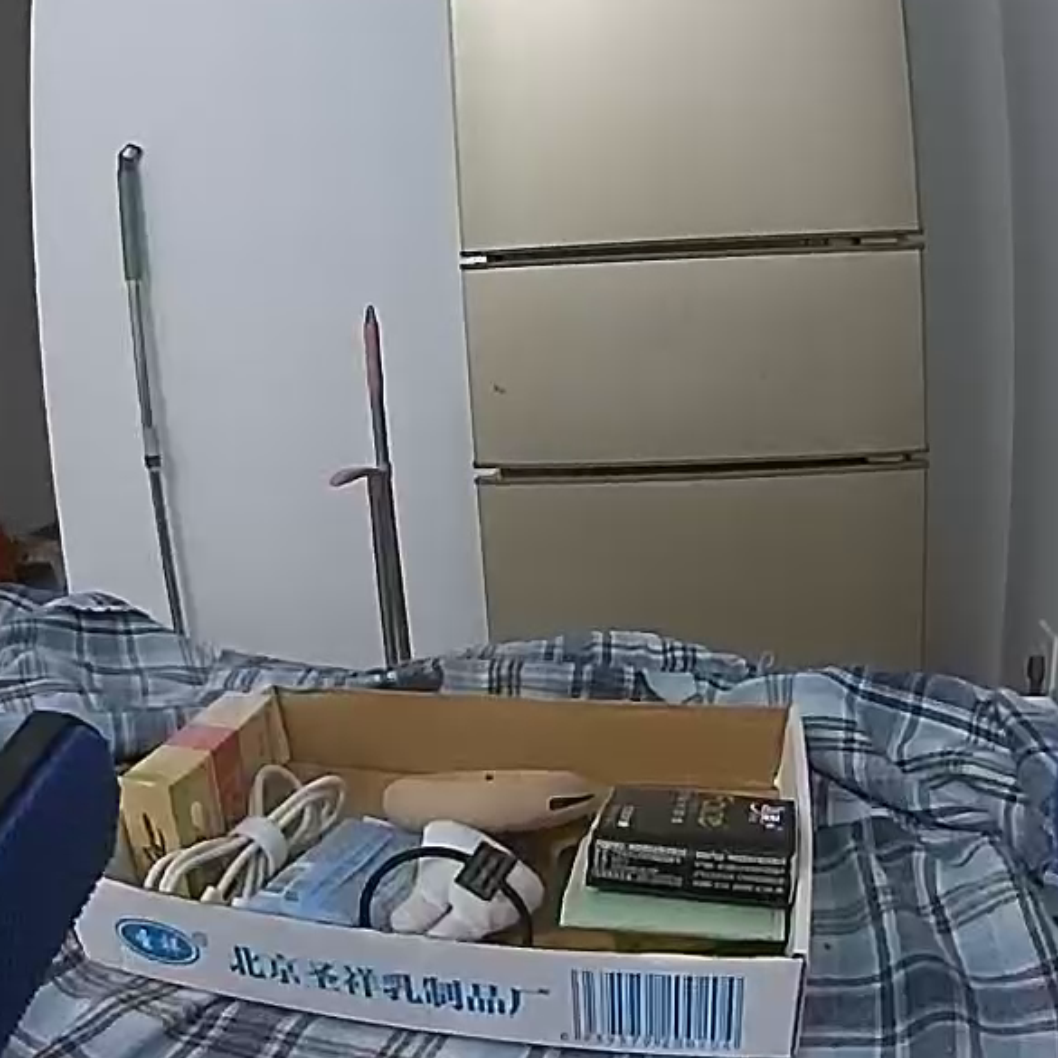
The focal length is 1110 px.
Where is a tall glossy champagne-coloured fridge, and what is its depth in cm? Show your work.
Position in the image: (677, 6)
Edges: (459, 149), (911, 129)
Apparent size = √((911 − 459)² + (149 − 129)²) = 452 px
Real size ≈ 51.0 cm
Distance = focal length × real size ÷ apparent size = 1110 × 51.0 ÷ 452 = 125.2 cm
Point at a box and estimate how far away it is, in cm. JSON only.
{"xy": [566, 993], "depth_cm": 28.5}
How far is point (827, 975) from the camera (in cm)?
32.0
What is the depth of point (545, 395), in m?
1.266
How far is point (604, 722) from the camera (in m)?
0.462
